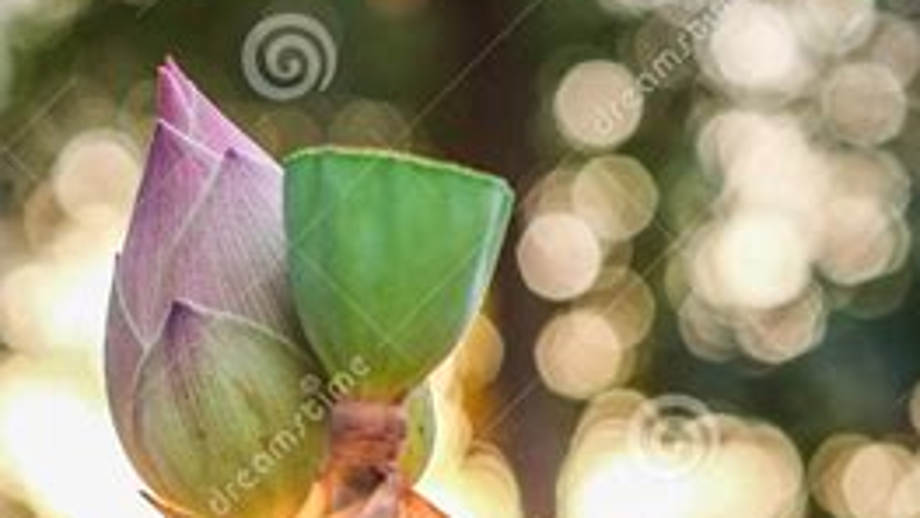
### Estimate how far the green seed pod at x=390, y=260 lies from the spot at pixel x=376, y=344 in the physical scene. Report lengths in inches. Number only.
0.7

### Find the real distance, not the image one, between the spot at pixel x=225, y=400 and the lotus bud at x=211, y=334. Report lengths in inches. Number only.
0.6

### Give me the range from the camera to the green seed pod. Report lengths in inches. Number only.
26.0

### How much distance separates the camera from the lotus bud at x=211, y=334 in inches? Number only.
26.1

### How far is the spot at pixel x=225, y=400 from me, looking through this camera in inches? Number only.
26.1

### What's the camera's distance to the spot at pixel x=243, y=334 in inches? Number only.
26.2

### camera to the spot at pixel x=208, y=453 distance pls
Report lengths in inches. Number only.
26.1

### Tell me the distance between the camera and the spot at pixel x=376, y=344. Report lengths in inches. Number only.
26.2

